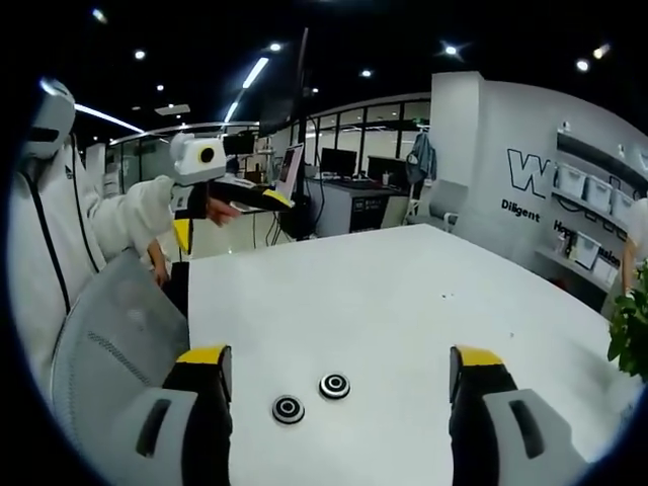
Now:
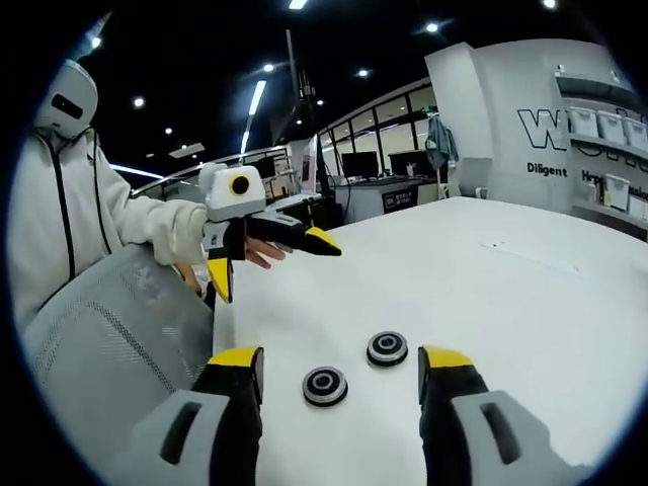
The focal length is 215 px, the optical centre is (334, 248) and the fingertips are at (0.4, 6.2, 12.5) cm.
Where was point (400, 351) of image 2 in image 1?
[344, 390]
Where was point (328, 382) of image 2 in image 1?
[291, 408]
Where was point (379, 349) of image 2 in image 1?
[329, 387]
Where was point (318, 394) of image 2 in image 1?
[284, 416]
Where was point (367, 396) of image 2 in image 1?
[318, 419]
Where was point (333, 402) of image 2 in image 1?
[295, 421]
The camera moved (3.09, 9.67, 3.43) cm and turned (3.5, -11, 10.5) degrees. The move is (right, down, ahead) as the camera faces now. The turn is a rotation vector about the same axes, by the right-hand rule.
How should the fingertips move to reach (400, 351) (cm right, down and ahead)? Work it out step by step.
Same point in image 1: (344, 390)
Lens distortion: too large to triangulate
Depth ≈ 19.1 cm
Right of the camera ≈ 6.6 cm
Down from the camera ≈ 10.3 cm
Offset = (right, down, depth) − fingertips = (6.6, 10.3, 19.1) − (0.4, 6.2, 12.5) = (6.2, 4.1, 6.6) cm
Would the fingertips close on that exact spot? no
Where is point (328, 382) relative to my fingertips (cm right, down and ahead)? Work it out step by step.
Same point in image 1: (291, 408)
Lens distortion: too large to triangulate
Depth ≈ 17.0 cm
Right of the camera ≈ -0.6 cm
Down from the camera ≈ 12.3 cm
Offset = (right, down, depth) − fingertips = (-0.6, 12.3, 17.0) − (0.4, 6.2, 12.5) = (-1.0, 6.1, 4.5) cm
Would the fingertips close on that exact spot? no
